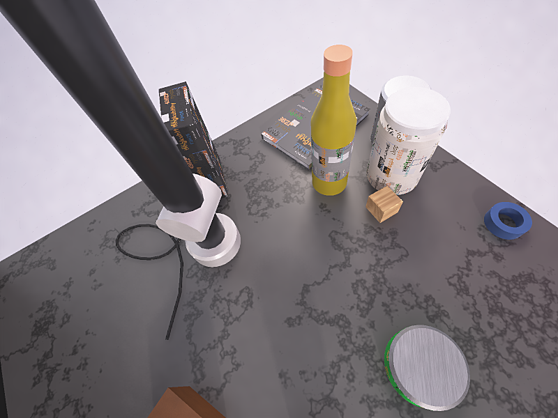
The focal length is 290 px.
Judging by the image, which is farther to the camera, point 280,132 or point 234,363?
point 280,132

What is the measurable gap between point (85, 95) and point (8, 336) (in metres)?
0.44

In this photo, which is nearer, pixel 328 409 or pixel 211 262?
pixel 328 409

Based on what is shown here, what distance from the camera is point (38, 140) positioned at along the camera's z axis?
201.0 centimetres

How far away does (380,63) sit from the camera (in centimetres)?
202.1

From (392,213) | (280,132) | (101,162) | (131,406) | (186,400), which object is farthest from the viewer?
(101,162)

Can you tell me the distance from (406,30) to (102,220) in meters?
2.50

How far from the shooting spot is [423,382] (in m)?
0.32

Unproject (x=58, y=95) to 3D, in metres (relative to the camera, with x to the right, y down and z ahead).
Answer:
(-1.709, -0.880, 2.251)

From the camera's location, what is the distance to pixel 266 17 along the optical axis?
249.5 centimetres

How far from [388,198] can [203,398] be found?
366 millimetres

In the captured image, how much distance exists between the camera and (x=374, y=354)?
0.36 metres

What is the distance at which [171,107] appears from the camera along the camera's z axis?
1.264 feet

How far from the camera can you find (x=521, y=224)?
16.21 inches

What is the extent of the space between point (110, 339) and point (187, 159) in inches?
10.91

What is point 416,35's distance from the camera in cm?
213.5

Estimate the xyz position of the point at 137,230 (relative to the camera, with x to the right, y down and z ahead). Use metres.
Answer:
(-0.242, 0.038, 0.495)

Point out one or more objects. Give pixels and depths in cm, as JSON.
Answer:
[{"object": "bottle", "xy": [333, 124], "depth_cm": 35.9}, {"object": "can", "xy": [427, 368], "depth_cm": 32.1}, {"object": "jar", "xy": [406, 138], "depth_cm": 36.5}, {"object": "box", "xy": [190, 133], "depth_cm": 37.5}]
